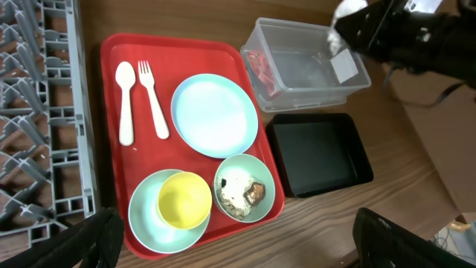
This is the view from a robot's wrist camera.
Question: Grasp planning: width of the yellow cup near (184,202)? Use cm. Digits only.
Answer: 7.4

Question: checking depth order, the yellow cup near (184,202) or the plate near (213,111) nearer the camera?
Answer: yellow cup

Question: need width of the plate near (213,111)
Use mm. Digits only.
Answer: 185

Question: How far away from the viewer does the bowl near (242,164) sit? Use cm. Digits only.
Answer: 47.0

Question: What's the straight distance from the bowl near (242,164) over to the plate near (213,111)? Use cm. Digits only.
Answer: 12.6

